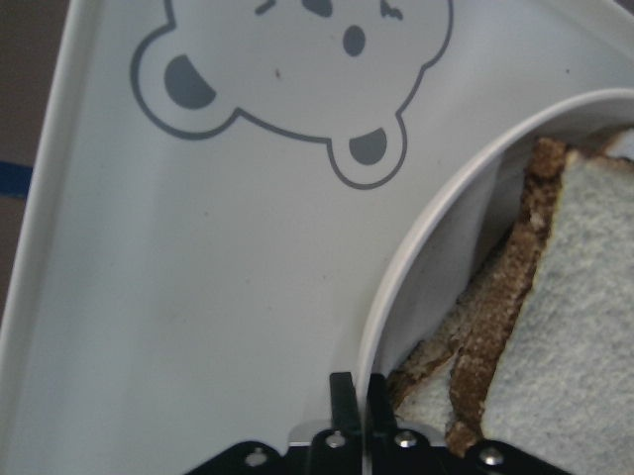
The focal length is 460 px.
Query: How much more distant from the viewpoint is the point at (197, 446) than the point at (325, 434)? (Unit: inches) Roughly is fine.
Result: 2
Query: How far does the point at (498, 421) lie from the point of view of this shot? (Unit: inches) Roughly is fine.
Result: 7
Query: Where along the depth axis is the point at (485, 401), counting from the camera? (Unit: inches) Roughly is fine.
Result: 6
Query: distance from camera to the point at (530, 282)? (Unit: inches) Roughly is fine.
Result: 6
